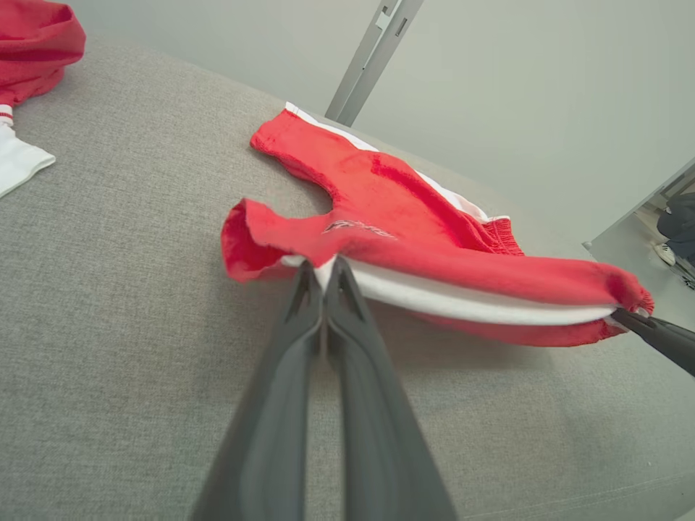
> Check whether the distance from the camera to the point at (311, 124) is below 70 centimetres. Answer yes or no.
yes
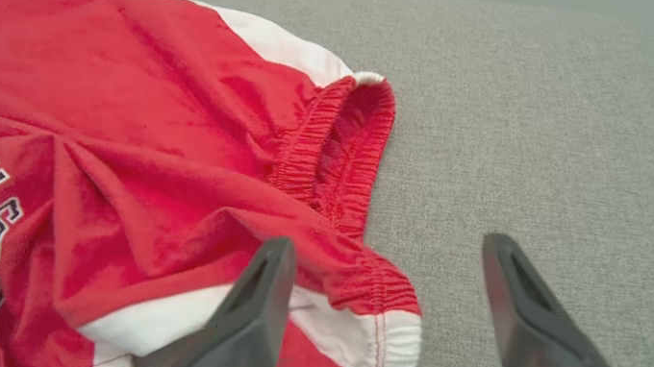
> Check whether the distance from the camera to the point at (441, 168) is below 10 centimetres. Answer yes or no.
no
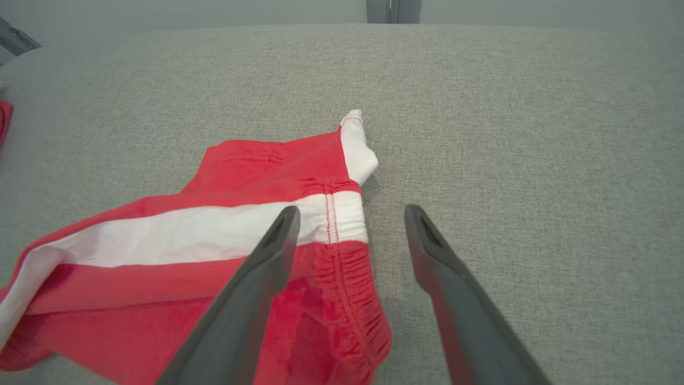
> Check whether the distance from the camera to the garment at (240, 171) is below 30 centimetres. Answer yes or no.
yes
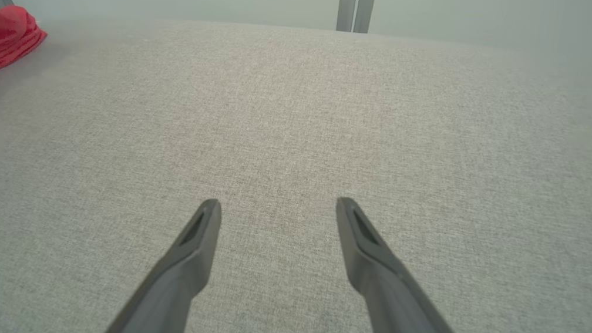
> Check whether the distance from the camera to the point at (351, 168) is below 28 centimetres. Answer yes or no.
yes
